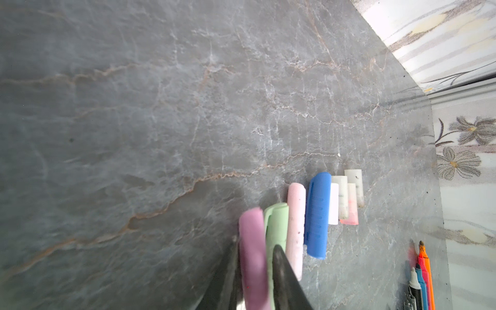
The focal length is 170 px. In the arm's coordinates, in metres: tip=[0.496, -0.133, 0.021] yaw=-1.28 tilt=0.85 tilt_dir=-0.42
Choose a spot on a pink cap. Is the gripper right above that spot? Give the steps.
Pink cap: at (252, 227)
Going straight down, the gripper lands at: (252, 253)
Gap right in the image ≈ 0.001 m
Gap up in the image ≈ 0.011 m
Image right, in the arm's axes = (cos(yaw), sin(yaw)) = (cos(-1.28), sin(-1.28)) = (0.287, -0.958)
Image up, in the arm's axes = (-sin(yaw), cos(yaw)) = (0.958, 0.287)
Move = gap right × image right + gap up × image up = 0.001 × (0.287, -0.958) + 0.011 × (0.958, 0.287) = (0.011, 0.002) m
Goal = tip + move = (0.496, -0.133) + (0.011, 0.002) = (0.507, -0.131) m
Length of the move = √(0.011² + 0.002²) = 0.011 m
Lined up (within 0.02 m)? 0.011 < 0.02, so yes
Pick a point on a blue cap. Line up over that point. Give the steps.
Blue cap: at (319, 188)
Going straight down, the gripper lands at: (252, 253)
Gap right in the image ≈ 0.062 m
Gap up in the image ≈ 0.029 m
Image right, in the arm's axes = (cos(yaw), sin(yaw)) = (cos(-1.28), sin(-1.28)) = (0.287, -0.958)
Image up, in the arm's axes = (-sin(yaw), cos(yaw)) = (0.958, 0.287)
Move = gap right × image right + gap up × image up = 0.062 × (0.287, -0.958) + 0.029 × (0.958, 0.287) = (0.046, -0.051) m
Goal = tip + move = (0.496, -0.133) + (0.046, -0.051) = (0.542, -0.184) m
Length of the move = √(0.046² + (-0.051)²) = 0.069 m
Lined up before the move (within 0.02 m)? 0.069 ≥ 0.02, so no
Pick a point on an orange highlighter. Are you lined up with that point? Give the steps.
Orange highlighter: at (422, 255)
Going straight down, the gripper lands at: (252, 253)
Gap right in the image ≈ 0.376 m
Gap up in the image ≈ -0.092 m
Image right, in the arm's axes = (cos(yaw), sin(yaw)) = (cos(-1.28), sin(-1.28)) = (0.287, -0.958)
Image up, in the arm's axes = (-sin(yaw), cos(yaw)) = (0.958, 0.287)
Move = gap right × image right + gap up × image up = 0.376 × (0.287, -0.958) + (-0.092) × (0.958, 0.287) = (0.020, -0.387) m
Goal = tip + move = (0.496, -0.133) + (0.020, -0.387) = (0.516, -0.520) m
Length of the move = √(0.020² + (-0.387)²) = 0.388 m
Lined up (within 0.02 m)? 0.388 ≥ 0.02, so no
